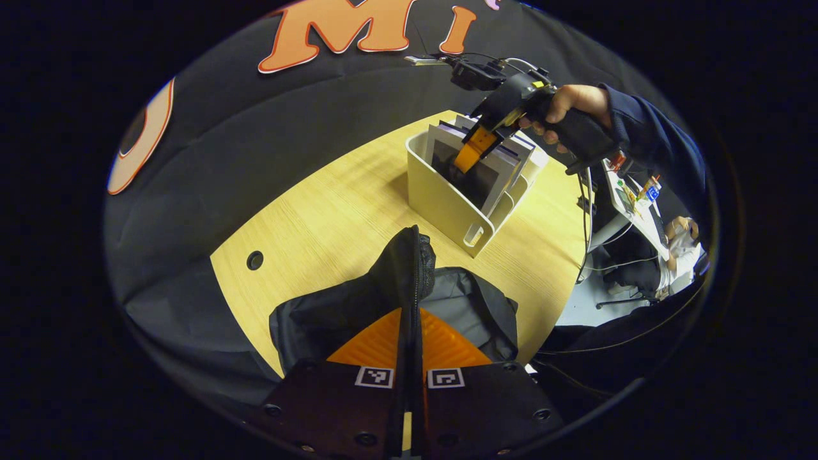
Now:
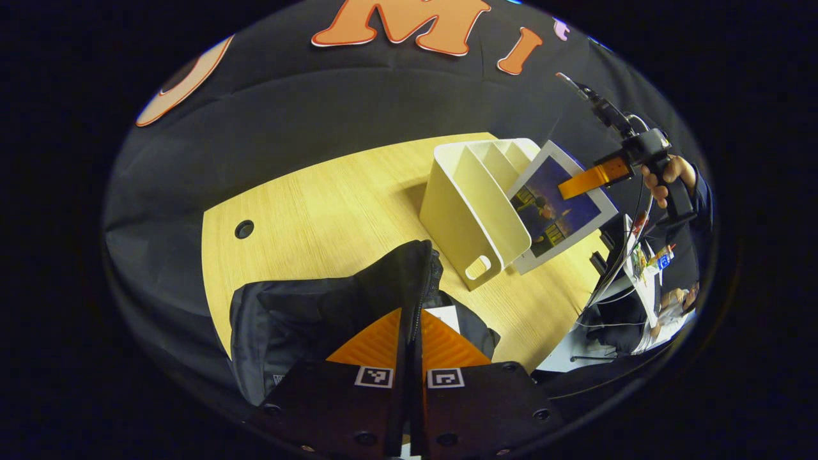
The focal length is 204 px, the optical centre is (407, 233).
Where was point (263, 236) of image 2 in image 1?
[275, 261]
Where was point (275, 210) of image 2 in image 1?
[277, 235]
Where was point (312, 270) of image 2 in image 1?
[330, 277]
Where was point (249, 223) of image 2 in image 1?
[257, 254]
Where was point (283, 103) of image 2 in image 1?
[251, 134]
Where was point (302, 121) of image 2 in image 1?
[274, 146]
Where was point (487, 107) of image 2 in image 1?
[439, 88]
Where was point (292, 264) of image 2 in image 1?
[310, 277]
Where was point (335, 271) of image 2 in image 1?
[351, 273]
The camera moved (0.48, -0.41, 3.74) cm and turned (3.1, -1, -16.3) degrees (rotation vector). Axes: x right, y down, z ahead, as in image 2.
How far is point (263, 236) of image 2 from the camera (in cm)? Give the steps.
Match in image 1: (275, 261)
Lens distortion: too large to triangulate
Depth: about 39.7 cm
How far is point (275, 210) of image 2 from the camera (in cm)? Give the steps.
Match in image 1: (277, 235)
Lens distortion: too large to triangulate
Depth: about 44.1 cm
